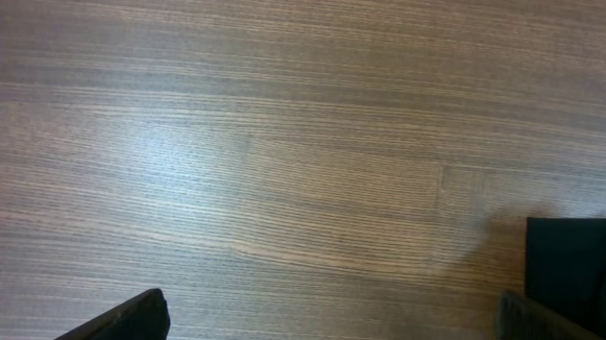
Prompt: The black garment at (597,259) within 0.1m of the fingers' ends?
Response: Nope

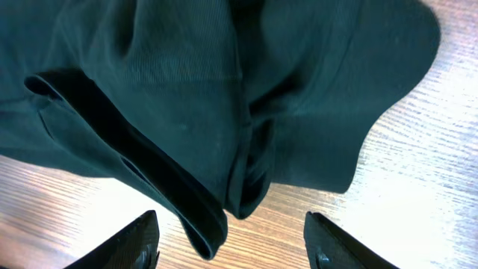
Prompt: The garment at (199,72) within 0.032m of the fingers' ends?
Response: Nope

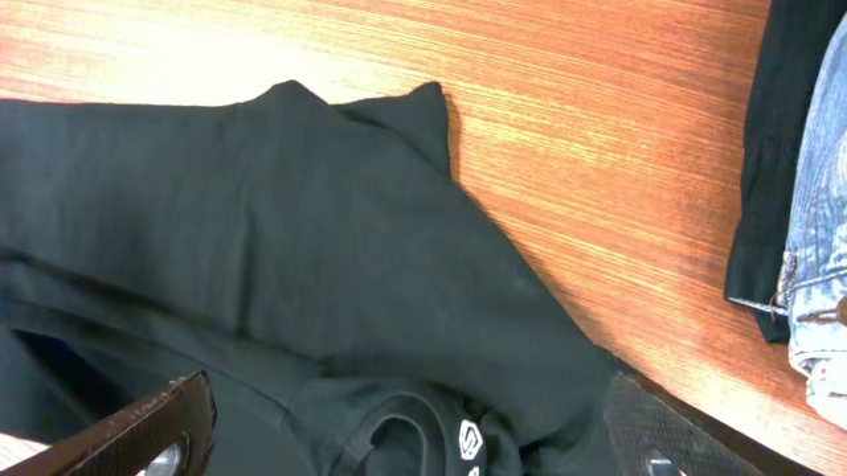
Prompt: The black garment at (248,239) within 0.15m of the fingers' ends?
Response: Nope

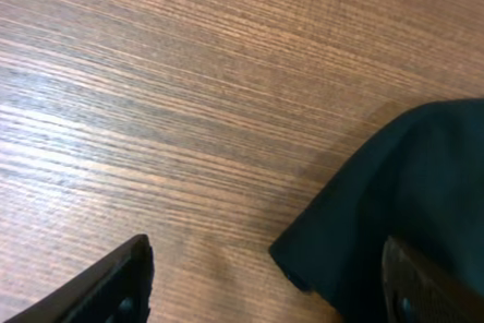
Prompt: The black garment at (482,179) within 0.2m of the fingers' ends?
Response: Yep

